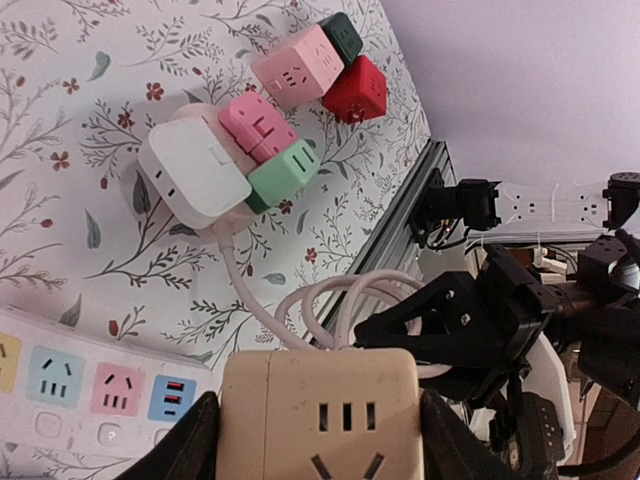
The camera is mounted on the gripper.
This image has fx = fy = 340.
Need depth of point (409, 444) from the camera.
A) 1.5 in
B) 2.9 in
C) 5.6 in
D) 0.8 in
B)
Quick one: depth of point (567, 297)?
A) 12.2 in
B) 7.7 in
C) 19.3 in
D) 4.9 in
B)
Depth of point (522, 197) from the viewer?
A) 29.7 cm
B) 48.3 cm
B)
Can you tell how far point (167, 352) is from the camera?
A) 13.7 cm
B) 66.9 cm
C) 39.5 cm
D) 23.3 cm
D)
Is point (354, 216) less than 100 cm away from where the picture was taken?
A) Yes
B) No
A)
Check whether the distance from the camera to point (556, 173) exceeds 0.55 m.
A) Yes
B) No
A)
